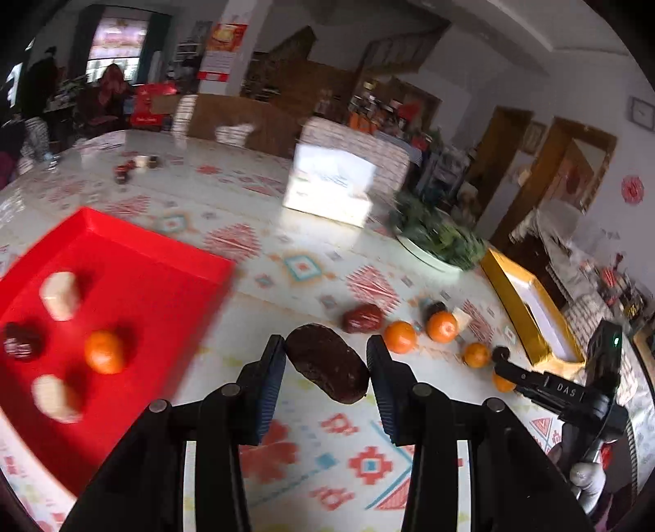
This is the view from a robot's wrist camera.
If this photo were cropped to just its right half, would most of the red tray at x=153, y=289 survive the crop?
no

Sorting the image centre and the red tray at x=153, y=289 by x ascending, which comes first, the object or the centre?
the object

